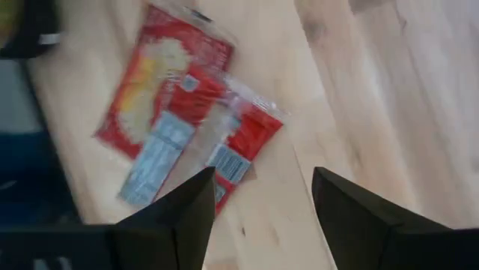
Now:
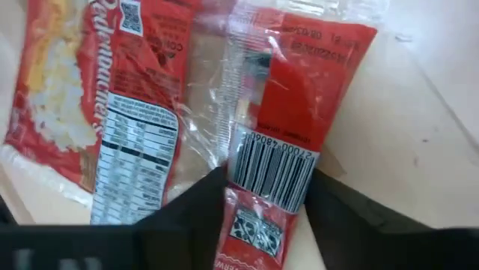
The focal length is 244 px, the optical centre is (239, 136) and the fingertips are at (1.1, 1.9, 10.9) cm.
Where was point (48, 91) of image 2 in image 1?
[132, 113]
